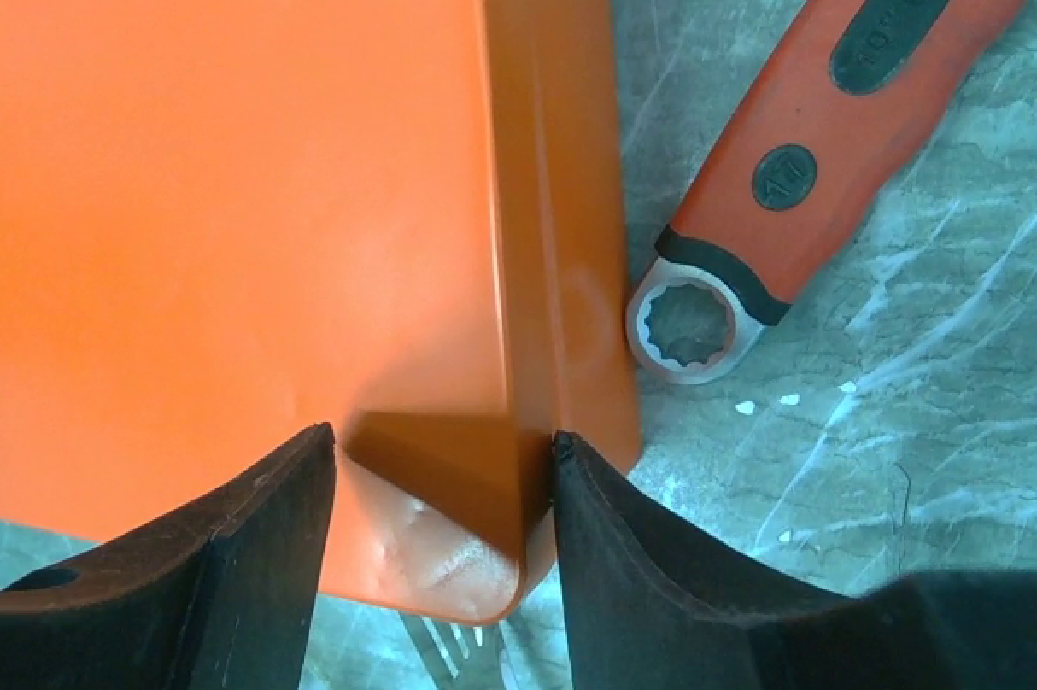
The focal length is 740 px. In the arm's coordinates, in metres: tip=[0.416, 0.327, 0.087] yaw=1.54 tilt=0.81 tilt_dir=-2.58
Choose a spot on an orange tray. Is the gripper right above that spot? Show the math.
Orange tray: pixel (188, 192)
Going straight down, the gripper lands at: (437, 445)
Gap right in the image ≈ -0.066 m
Gap up in the image ≈ 0.049 m
Image right, in the arm's axes = (cos(yaw), sin(yaw)) = (cos(1.54), sin(1.54)) = (0.031, 1.000)
Image up, in the arm's axes = (-sin(yaw), cos(yaw)) = (-1.000, 0.031)
Move = gap right · image right + gap up · image up = -0.066 · (0.031, 1.000) + 0.049 · (-1.000, 0.031) = (-0.051, -0.064) m
New position = tip + move = (0.416, 0.327) + (-0.051, -0.064) = (0.365, 0.263) m
Distance to move = √((-0.051)² + (-0.064)²) = 0.082 m
Lined up (within 0.02 m)? 0.082 ≥ 0.02, so no
